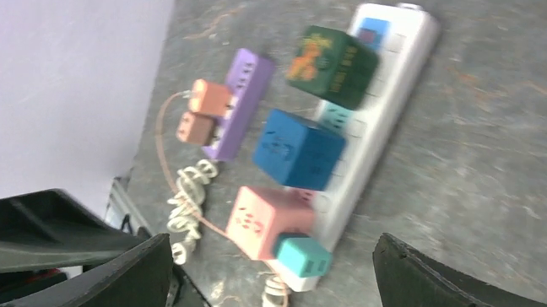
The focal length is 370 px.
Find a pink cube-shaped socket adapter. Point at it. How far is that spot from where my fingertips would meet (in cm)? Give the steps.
Where the fingertips would meet: at (272, 240), depth ≈ 15.0 cm
Pink cube-shaped socket adapter: at (269, 212), depth ≈ 35.2 cm
Ahead = object depth − fingertip depth = 35.2 − 15.0 = 20.2 cm
Right of the fingertips ≈ -0.5 cm
Down from the fingertips ≈ -0.4 cm
Distance = √(ahead² + right² + down²) = √(20.2² + (-0.5)² + (-0.4)²) = 20.2 cm
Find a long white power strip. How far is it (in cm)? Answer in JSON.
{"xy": [398, 29], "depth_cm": 32.7}
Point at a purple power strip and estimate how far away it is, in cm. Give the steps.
Location: (252, 69)
Edge pixels: (213, 158), (258, 55)
Size in the image = √((258 − 213)² + (158 − 55)²) = 112 px
Physical size ≈ 15.5 cm
Distance = focal length × physical size / size in the image = 370 × 15.5 / 112 = 51.2 cm
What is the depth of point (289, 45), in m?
0.48
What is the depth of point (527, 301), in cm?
8.2
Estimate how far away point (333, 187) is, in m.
0.37
